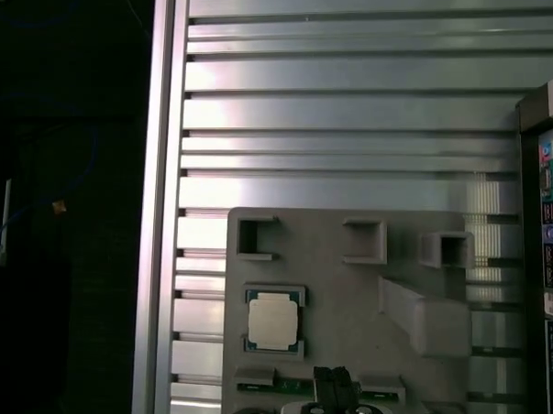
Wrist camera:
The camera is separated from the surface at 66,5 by 135.7 cm.
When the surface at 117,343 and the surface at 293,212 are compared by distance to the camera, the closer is the surface at 293,212.
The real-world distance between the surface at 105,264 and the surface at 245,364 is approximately 106.5 cm.
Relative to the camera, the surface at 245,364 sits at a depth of 33.0 cm.
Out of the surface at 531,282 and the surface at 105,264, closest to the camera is the surface at 531,282.
